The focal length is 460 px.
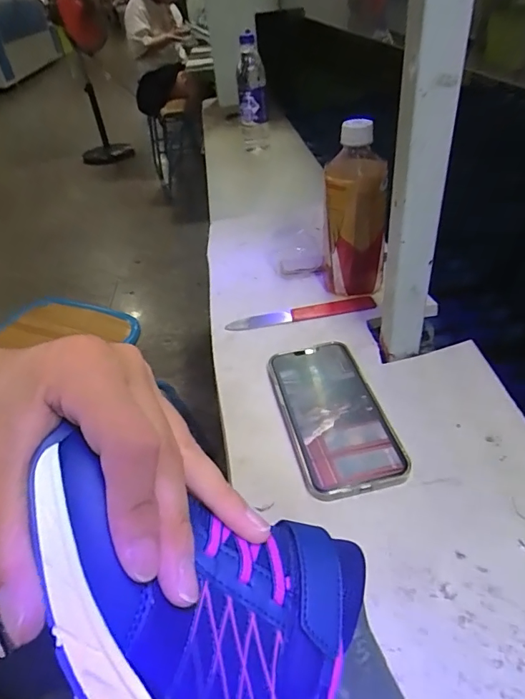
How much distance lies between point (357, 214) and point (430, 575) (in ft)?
1.121

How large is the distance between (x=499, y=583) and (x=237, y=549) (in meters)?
0.195

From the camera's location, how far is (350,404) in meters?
0.401

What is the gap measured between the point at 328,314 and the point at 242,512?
1.136 ft

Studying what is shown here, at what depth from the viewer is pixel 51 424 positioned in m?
0.184

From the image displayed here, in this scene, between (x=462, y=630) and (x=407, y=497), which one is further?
(x=407, y=497)

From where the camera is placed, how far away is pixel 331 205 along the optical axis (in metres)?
0.484

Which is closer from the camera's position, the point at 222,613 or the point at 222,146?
the point at 222,613

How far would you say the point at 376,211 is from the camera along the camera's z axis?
480 mm

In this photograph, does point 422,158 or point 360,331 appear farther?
point 360,331

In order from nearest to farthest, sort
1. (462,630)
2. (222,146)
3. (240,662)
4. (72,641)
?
(72,641)
(240,662)
(462,630)
(222,146)

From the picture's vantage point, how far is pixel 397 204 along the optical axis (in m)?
0.361

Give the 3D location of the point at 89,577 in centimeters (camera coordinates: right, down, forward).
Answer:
(-6.1, 8.1, 16.2)

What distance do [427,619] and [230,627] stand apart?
0.511 ft

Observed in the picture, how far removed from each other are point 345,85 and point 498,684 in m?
1.116

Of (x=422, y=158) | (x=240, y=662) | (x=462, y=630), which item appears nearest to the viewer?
(x=240, y=662)

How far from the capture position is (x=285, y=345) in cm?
47.9

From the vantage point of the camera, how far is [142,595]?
0.546 ft

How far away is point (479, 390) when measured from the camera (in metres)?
0.403

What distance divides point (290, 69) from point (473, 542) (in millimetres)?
1203

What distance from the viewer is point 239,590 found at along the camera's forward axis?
18.8 cm

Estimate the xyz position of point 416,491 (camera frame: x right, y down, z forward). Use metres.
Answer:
(0.115, 0.106, 0.345)

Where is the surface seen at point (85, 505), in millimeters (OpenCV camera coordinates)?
(-66, 58, 171)
